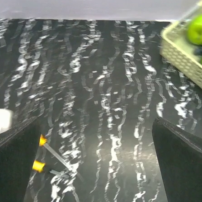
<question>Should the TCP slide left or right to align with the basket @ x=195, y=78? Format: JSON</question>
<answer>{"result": "right"}</answer>
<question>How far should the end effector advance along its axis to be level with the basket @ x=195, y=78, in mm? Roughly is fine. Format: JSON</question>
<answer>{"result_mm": 276}</answer>
